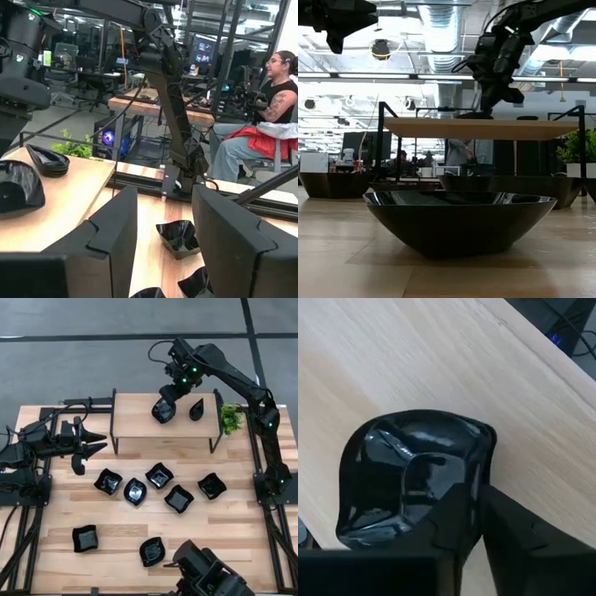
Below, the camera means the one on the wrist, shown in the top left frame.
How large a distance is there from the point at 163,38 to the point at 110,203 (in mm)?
502

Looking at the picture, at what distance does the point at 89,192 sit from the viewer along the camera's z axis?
0.42m

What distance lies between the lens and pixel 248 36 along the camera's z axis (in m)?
4.28

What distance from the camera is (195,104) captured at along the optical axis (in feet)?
7.84

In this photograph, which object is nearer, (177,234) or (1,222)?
(1,222)

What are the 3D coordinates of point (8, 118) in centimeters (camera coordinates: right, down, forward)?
(-18.8, -4.1, 35.8)

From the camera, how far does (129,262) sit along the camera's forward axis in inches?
3.30

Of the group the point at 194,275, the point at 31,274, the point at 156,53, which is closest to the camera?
the point at 31,274

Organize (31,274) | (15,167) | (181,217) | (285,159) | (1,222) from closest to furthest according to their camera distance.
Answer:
(31,274)
(1,222)
(15,167)
(181,217)
(285,159)

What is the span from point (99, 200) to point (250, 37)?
4.38 meters

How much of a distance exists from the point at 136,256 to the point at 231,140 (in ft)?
5.55

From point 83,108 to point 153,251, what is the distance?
4.35 metres

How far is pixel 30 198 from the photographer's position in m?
0.34

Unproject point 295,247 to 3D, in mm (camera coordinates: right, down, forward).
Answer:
(33, 22, 61)

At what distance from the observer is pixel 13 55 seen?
1.189ft

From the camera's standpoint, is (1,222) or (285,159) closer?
(1,222)

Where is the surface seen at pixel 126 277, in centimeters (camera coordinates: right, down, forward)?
(-0.7, 3.8, 8.0)

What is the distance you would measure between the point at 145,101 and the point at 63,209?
1.95 meters

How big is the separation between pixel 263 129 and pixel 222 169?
0.42 m

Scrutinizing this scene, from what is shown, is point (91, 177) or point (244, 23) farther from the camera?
point (244, 23)

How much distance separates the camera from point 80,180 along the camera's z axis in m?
0.45

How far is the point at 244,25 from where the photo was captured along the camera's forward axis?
14.000 ft

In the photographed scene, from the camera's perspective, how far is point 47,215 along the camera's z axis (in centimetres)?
35.0
